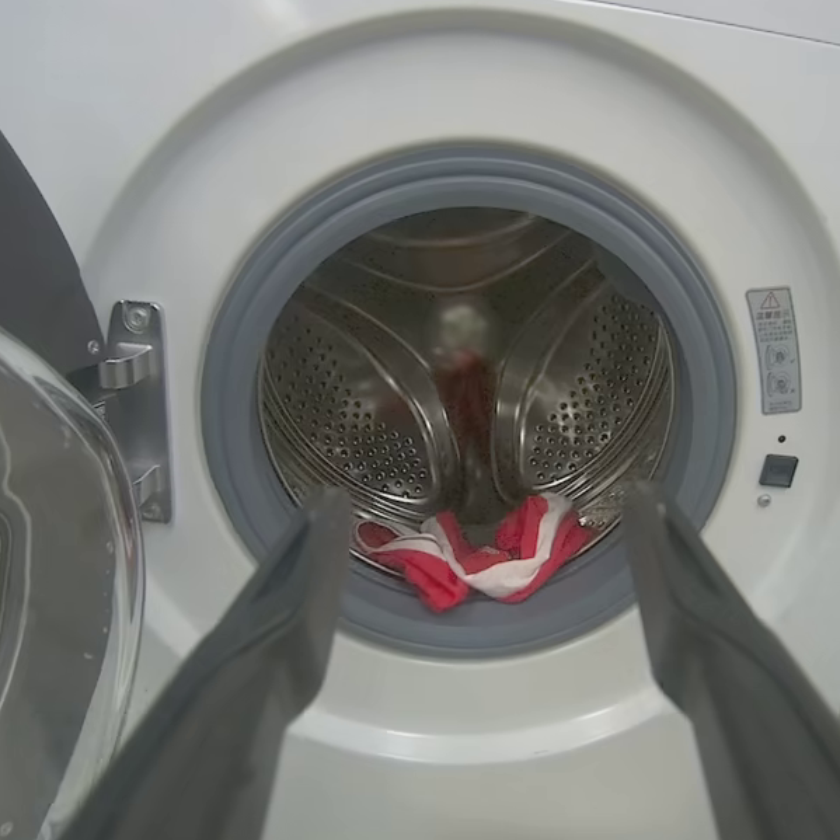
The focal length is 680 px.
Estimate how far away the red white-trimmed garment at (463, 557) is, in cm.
54.5
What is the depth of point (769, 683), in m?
0.068
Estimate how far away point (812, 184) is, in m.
0.377
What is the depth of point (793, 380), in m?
0.437
